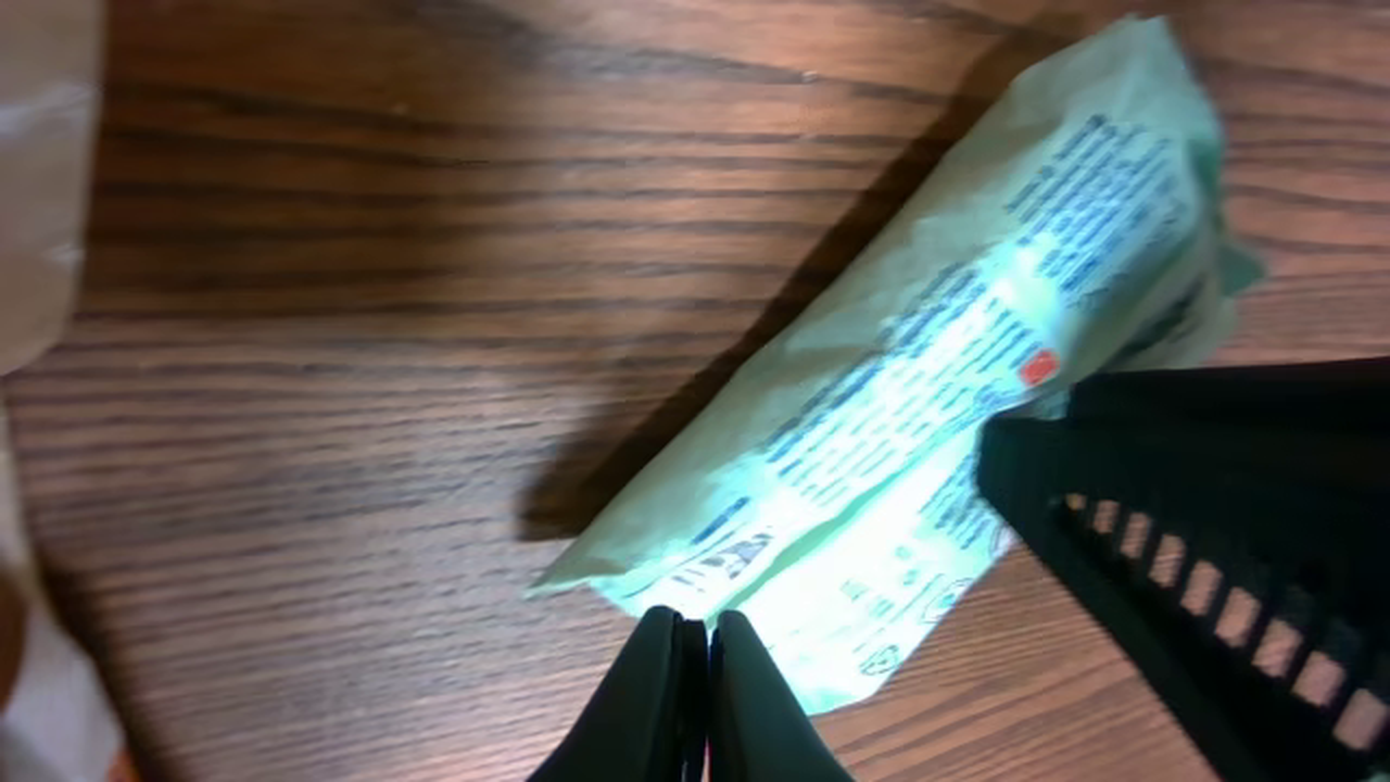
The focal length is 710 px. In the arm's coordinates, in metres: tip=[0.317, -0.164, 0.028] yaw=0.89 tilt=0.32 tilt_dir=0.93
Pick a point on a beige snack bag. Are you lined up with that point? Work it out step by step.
Beige snack bag: pixel (59, 728)
Spot straight below the gripper: (657, 565)
Gap right in the picture ≈ -0.084 m
Gap up in the picture ≈ -0.014 m
Picture right, in the arm's axes = (cos(yaw), sin(yaw)) = (cos(0.89), sin(0.89)) = (0.629, 0.777)
Picture up, in the arm's axes = (-sin(yaw), cos(yaw)) = (-0.777, 0.629)
Move = gap right × picture right + gap up × picture up = -0.084 × (0.629, 0.777) + (-0.014) × (-0.777, 0.629) = (-0.042, -0.074) m
Target = tip + move = (0.317, -0.164) + (-0.042, -0.074) = (0.275, -0.238) m
Length of the move = √((-0.042)² + (-0.074)²) = 0.085 m
Lined up (within 0.02 m)? 0.085 ≥ 0.02, so no
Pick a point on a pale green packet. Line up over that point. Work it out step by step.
Pale green packet: pixel (1054, 268)
Spot straight below the gripper: (657, 565)
Gap right in the picture ≈ 0.055 m
Gap up in the picture ≈ 0.045 m
Picture right, in the arm's axes = (cos(yaw), sin(yaw)) = (cos(0.89), sin(0.89)) = (0.629, 0.777)
Picture up, in the arm's axes = (-sin(yaw), cos(yaw)) = (-0.777, 0.629)
Move = gap right × picture right + gap up × picture up = 0.055 × (0.629, 0.777) + 0.045 × (-0.777, 0.629) = (0.000, 0.071) m
Target = tip + move = (0.317, -0.164) + (0.000, 0.071) = (0.317, -0.093) m
Length of the move = √(0.000² + 0.071²) = 0.071 m
Lined up before the move (within 0.02 m)? 0.071 ≥ 0.02, so no
